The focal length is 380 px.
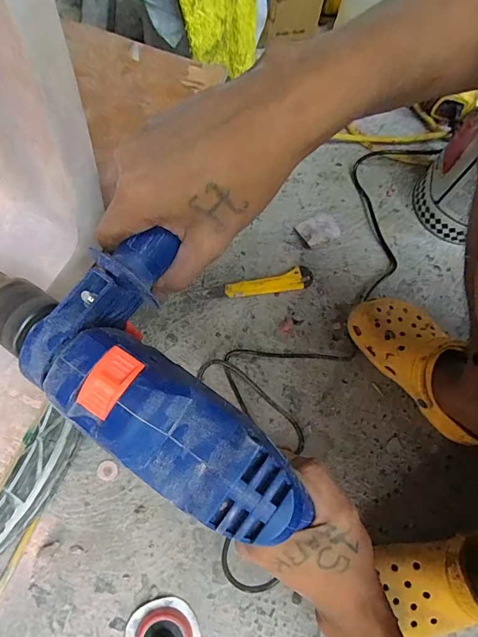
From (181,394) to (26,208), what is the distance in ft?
0.618

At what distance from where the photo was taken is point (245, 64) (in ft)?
2.088

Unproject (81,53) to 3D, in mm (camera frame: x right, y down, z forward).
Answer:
(-158, -256, 403)

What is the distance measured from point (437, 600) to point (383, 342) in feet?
1.094

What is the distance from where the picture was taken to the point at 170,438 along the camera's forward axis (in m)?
0.183

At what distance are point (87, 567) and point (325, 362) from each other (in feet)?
1.457

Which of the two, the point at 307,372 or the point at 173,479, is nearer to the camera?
the point at 173,479

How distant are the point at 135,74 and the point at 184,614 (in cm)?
61.1

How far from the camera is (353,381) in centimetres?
58.6

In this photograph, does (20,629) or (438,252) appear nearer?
(20,629)

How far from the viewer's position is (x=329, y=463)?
1.747 feet

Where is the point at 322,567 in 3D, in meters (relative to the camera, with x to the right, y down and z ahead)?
(0.052, 0.156, 0.218)

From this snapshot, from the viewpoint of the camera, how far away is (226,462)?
0.177 m

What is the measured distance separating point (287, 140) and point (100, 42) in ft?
1.046

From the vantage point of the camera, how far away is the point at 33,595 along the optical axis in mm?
416

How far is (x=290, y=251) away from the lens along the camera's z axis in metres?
0.667

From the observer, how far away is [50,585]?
1.390 feet

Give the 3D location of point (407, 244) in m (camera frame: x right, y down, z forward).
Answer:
(0.287, -0.118, 0.694)

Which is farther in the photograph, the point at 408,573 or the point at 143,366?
the point at 408,573

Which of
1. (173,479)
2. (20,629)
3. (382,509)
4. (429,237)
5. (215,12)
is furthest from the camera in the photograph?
(429,237)

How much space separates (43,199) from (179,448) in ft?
0.627

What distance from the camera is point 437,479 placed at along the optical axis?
1.756 feet

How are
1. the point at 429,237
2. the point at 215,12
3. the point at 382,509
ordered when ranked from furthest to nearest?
the point at 429,237, the point at 215,12, the point at 382,509
